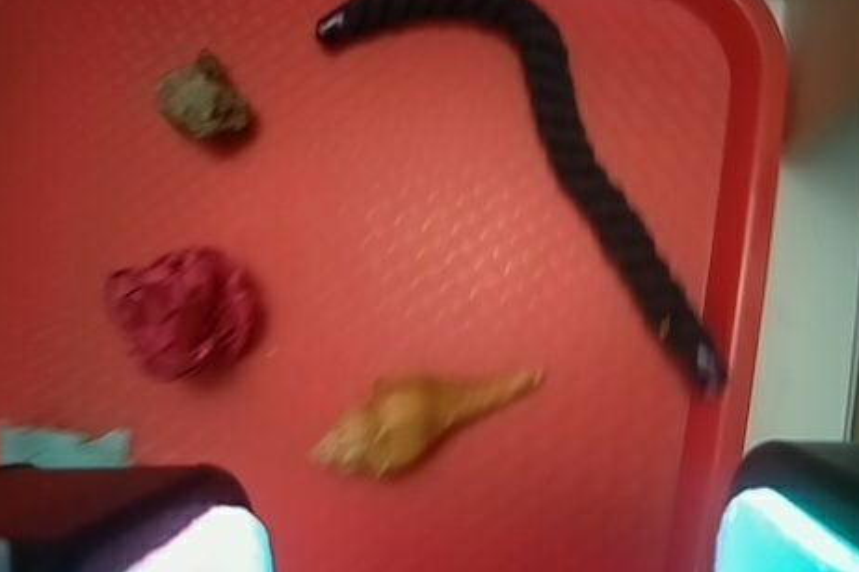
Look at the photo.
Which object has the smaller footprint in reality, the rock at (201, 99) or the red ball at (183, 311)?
the rock
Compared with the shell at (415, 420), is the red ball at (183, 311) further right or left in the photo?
left
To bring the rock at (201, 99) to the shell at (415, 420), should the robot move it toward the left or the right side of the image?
right
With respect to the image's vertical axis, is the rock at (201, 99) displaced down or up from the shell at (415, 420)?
up
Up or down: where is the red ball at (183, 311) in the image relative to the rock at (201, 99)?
down
